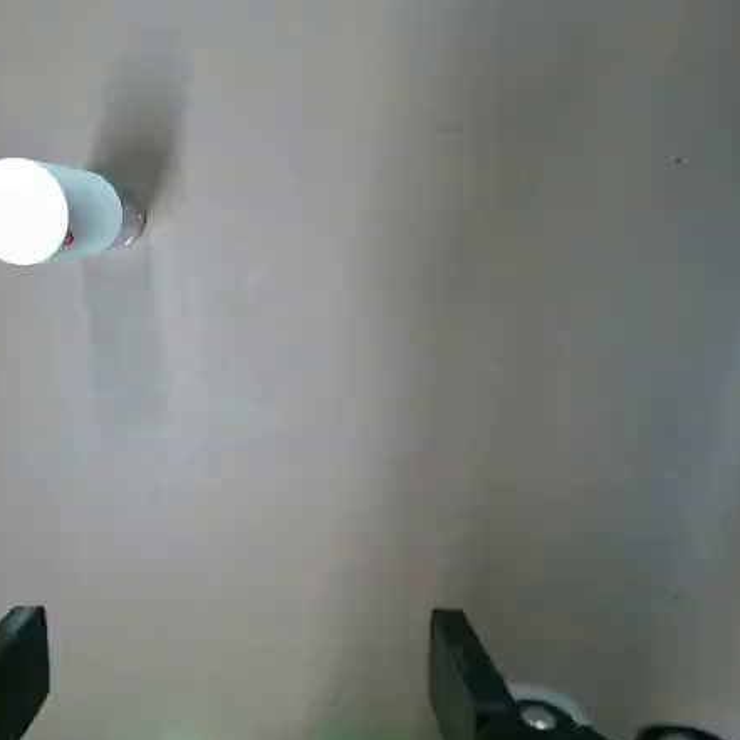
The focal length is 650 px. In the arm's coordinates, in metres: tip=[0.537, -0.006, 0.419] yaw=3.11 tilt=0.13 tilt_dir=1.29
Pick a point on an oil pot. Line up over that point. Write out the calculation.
Oil pot: at (44, 212)
Where the gripper would land: (292, 344)
Offset right in the picture ≈ -0.136 m
Offset up in the picture ≈ 0.105 m
Picture right, in the arm's axes = (cos(yaw), sin(yaw)) = (cos(3.11), sin(3.11)) = (-1.000, 0.032)
Picture up, in the arm's axes = (-sin(yaw), cos(yaw)) = (-0.032, -1.000)
Move = offset right × picture right + offset up × picture up = -0.136 × (-1.000, 0.032) + 0.105 × (-0.032, -1.000) = (0.133, -0.109) m
Target = tip + move = (0.537, -0.006) + (0.133, -0.109) = (0.670, -0.115) m
Distance to move = √(0.133² + (-0.109)²) = 0.172 m
Lined up already (within 0.02 m)? 0.172 ≥ 0.02, so no
